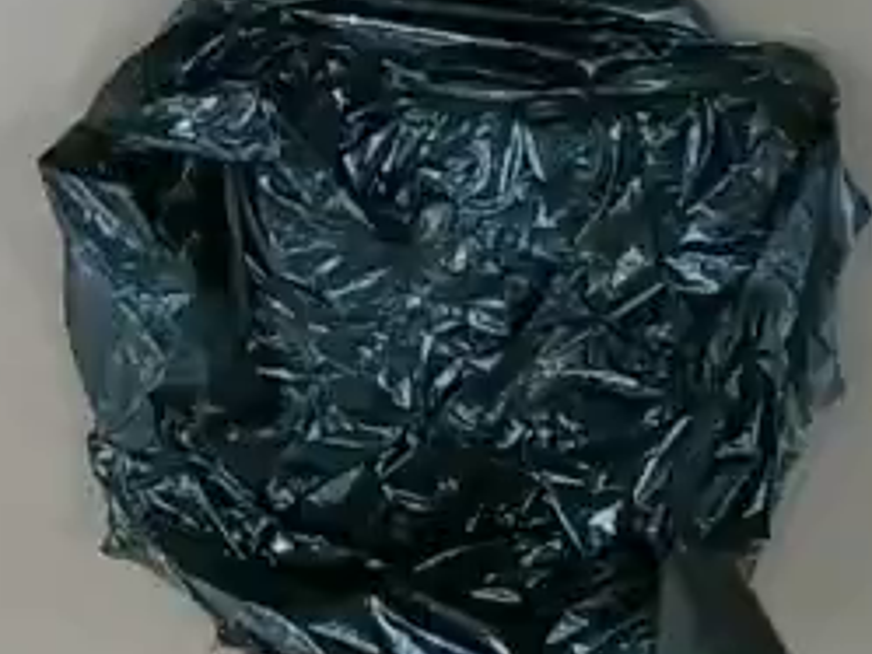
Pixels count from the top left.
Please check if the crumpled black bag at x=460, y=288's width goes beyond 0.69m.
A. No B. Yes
A.
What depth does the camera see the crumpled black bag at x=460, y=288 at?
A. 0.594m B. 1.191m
A.
